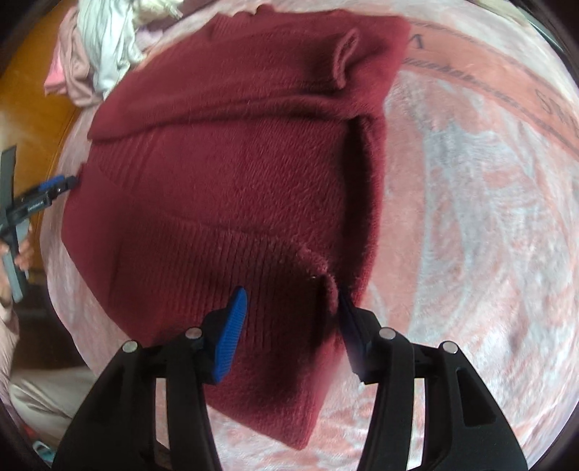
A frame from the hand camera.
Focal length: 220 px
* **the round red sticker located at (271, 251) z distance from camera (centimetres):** Not in view.
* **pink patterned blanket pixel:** (470, 217)
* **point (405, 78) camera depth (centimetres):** 13.5
